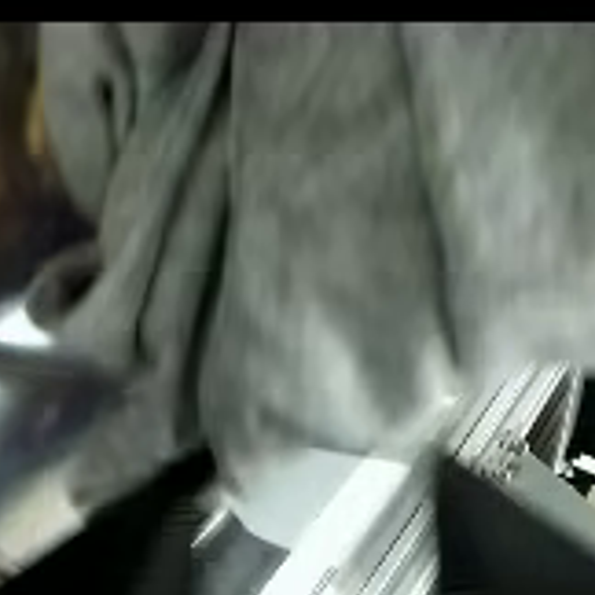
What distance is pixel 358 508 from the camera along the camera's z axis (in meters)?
0.333

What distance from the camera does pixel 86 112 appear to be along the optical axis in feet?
0.460

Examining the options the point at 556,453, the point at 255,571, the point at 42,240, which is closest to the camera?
the point at 42,240

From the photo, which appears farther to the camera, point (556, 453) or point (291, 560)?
point (556, 453)

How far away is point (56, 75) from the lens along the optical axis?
0.137m

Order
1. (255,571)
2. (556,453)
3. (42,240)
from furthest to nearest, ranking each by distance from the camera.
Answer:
(556,453)
(255,571)
(42,240)

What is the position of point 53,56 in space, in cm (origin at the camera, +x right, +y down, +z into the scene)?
(-3.7, -3.6, 13.5)

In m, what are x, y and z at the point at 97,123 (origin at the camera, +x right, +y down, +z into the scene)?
(-0.032, -0.027, 0.141)

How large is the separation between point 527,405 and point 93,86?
36.5cm

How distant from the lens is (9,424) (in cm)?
15.6

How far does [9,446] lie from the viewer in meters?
0.159

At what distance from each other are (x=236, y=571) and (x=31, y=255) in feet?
0.517

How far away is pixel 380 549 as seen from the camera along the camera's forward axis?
0.382 metres

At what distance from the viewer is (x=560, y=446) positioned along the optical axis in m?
0.562

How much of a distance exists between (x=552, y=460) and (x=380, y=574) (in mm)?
226

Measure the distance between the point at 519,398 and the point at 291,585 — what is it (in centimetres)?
20.2

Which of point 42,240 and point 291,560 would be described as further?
point 291,560

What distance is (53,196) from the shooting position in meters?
0.147

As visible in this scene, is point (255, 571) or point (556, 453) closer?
point (255, 571)

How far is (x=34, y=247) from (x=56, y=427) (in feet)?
0.118

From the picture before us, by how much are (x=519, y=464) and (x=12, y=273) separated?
331mm

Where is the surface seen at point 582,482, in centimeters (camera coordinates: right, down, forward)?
(21.1, 13.8, 64.6)

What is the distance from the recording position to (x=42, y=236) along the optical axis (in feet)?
0.488
